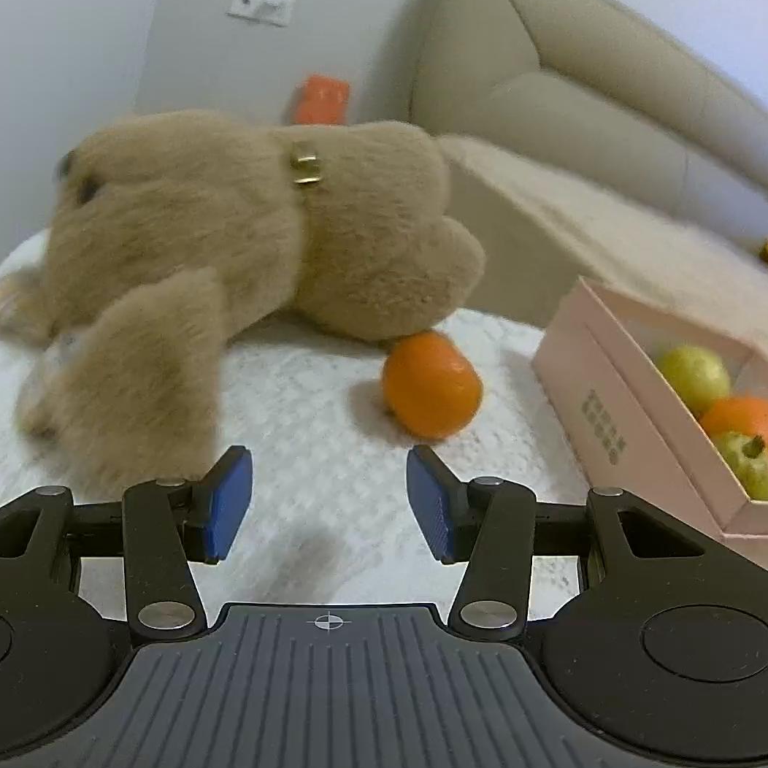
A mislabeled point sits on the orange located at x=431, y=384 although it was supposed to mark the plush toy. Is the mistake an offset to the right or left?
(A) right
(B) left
(A)
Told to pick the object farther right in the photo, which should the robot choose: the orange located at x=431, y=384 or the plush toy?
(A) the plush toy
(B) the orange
(B)
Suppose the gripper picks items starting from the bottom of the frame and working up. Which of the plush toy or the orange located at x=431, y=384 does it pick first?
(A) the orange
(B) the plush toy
(A)
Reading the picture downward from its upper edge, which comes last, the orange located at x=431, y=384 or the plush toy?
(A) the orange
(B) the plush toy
(A)
